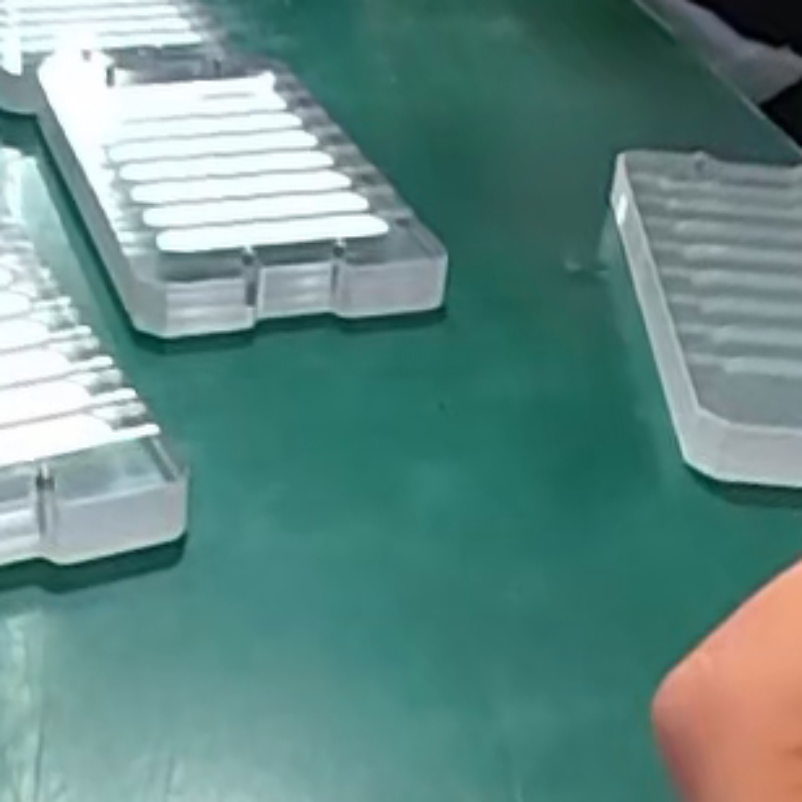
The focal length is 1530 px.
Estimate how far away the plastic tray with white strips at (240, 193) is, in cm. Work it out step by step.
Edges: (93, 246), (444, 246)
Real span ~ 8.5 cm
Apparent span = 444 - 93 = 351 px
Distance = focal length * real span / apparent span = 1530 * 8.5 / 351 = 37.1 cm
